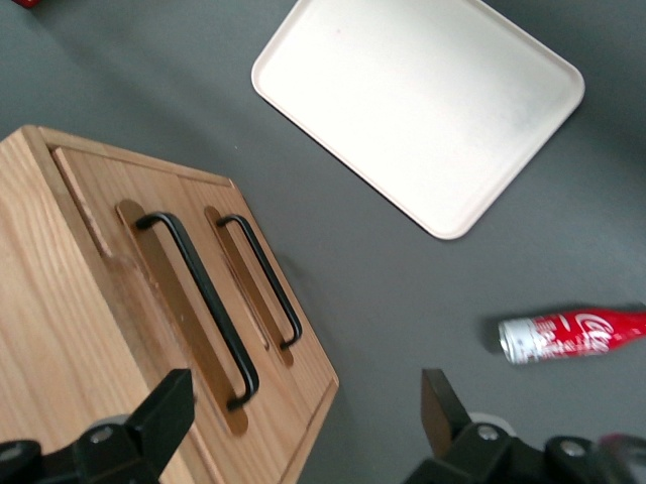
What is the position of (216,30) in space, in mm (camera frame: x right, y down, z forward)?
(-166, -315, 574)

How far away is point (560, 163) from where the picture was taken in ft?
1.616

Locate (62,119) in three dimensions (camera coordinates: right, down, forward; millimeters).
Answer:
(-441, -204, 639)

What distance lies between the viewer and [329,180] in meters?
0.556

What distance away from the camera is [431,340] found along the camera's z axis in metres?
0.540

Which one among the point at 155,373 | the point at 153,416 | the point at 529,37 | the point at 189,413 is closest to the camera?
the point at 153,416

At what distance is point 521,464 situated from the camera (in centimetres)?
9.0

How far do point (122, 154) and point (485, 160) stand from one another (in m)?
0.425

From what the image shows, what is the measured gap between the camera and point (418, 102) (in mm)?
522

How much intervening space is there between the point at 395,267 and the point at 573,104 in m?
0.305

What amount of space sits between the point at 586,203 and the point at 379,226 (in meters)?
0.265

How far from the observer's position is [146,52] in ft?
1.965

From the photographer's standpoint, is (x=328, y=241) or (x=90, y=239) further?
(x=328, y=241)

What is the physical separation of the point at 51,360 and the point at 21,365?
0.029 meters

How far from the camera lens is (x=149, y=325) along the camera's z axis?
10.89 inches

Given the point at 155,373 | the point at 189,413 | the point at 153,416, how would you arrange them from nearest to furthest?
the point at 153,416 < the point at 189,413 < the point at 155,373

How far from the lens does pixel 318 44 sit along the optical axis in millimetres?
543

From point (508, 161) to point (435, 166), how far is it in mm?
92

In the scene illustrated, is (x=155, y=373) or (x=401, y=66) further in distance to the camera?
(x=401, y=66)

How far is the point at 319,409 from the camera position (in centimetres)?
45.6

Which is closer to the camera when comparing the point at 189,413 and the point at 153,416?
the point at 153,416

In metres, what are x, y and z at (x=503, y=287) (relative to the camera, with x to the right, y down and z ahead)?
(0.234, 0.061, 0.516)

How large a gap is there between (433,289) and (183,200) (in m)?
0.342
